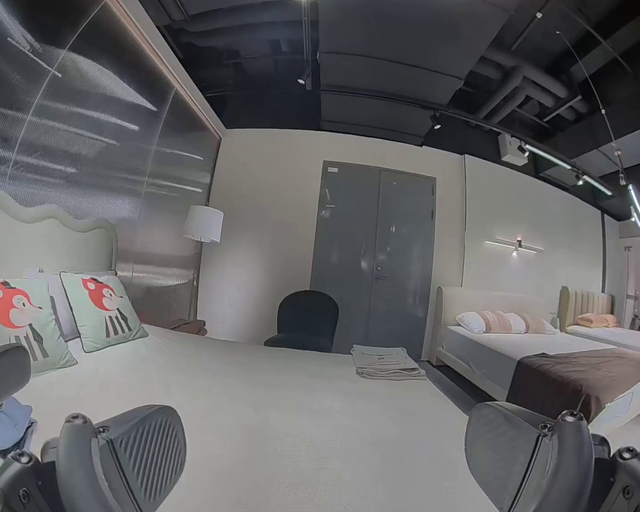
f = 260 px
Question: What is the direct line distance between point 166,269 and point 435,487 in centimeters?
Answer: 255 centimeters

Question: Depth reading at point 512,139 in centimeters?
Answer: 282 centimeters

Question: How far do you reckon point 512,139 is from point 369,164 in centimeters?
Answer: 229 centimeters

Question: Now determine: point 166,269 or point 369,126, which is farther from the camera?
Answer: point 369,126

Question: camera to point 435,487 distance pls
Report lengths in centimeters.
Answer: 33 centimeters

